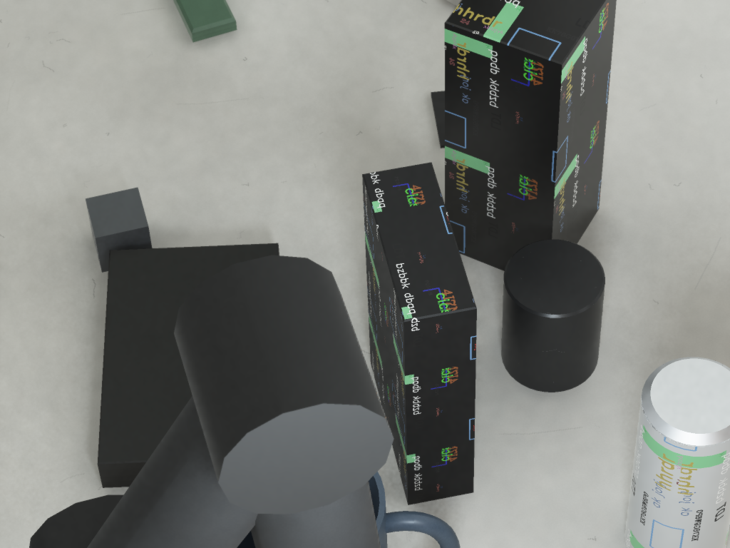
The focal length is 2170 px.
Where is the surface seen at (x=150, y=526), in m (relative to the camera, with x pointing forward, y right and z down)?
(0.783, -0.078, 0.091)

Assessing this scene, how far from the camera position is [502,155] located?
1200 millimetres

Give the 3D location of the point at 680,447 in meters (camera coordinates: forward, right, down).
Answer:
(1.041, 0.151, 0.083)

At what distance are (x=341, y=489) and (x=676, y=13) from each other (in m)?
0.745

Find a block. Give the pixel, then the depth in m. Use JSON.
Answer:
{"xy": [117, 223], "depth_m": 1.266}

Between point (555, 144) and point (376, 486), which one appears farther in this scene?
point (555, 144)

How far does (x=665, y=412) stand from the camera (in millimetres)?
1045

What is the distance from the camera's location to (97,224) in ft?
4.154

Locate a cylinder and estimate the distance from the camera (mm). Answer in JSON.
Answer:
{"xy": [552, 315], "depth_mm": 1166}

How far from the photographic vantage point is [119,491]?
3.890 feet

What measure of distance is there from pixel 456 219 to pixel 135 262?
188mm

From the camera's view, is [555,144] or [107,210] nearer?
[555,144]

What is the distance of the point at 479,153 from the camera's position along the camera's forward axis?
120.8cm

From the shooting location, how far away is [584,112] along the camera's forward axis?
119.6 centimetres

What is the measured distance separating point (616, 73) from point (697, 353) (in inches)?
8.83

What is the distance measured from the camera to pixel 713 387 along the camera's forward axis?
1.053 meters

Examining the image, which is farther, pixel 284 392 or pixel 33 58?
pixel 33 58

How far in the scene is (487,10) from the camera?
3.768 ft

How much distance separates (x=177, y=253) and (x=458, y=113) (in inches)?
7.46
